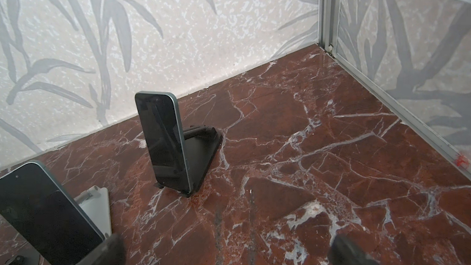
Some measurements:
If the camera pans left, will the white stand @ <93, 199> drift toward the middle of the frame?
Yes.
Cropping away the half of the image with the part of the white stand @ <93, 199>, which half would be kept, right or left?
Right.
